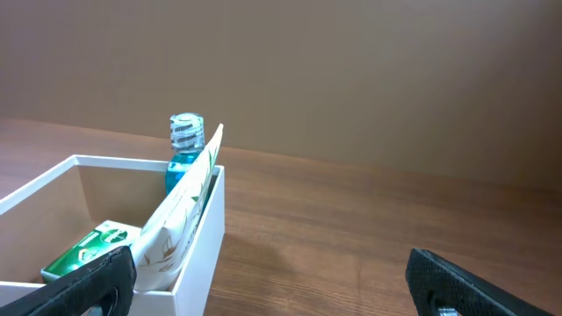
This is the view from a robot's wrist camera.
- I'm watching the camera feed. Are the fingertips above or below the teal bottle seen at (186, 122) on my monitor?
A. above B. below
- B. below
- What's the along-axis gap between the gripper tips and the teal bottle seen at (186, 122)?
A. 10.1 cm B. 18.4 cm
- B. 18.4 cm
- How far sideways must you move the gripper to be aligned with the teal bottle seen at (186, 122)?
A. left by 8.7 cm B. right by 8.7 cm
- A. left by 8.7 cm
